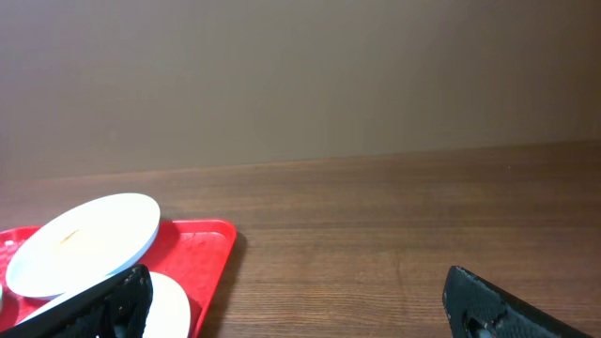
(1) depth from camera for the red tray near 203,246
Use centimetres.
Solution: 40.2 cm
(2) What is the distance between the camera and the surface at 524,70 (centimetres)?
Solution: 51.9 cm
(3) Is the surface at 562,172 in excess of 100 cm from the lens?
Solution: no
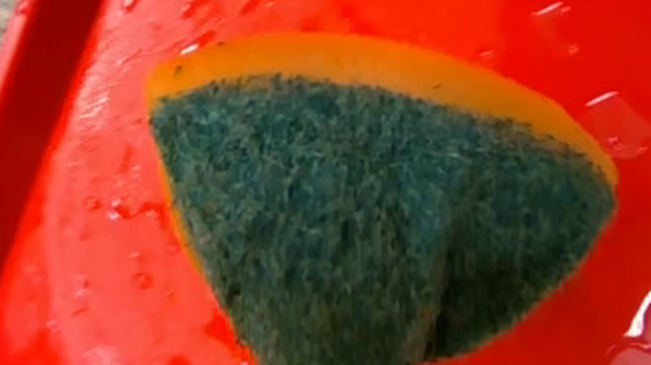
(4) depth from camera for the sponge near 376,224
Use centimetres.
Solution: 6.9 cm
(5) What is the distance between the camera and the surface at 380,276 (centimetres)?
Solution: 6.9 cm
(6) Is the surface at 88,232 in excess of 30 cm from the lens?
Solution: no
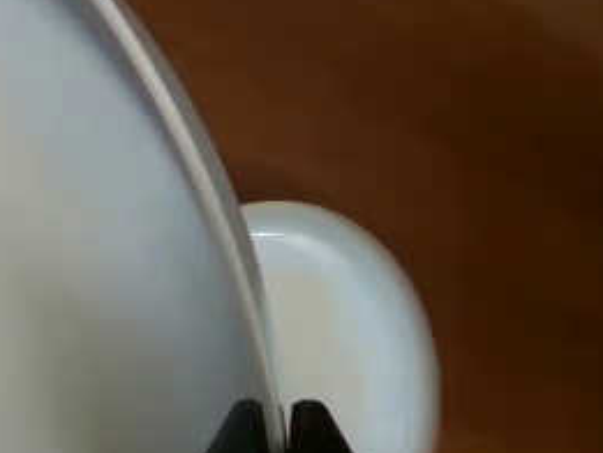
(7) depth from camera for the surface at 576,102
Use centimetres.
Solution: 56.6 cm
(8) What is the distance between the camera and the surface at 564,407 (centimetres)?
Solution: 51.0 cm
(9) Is the surface at 451,303 in excess of 30 cm from the lens?
Solution: yes
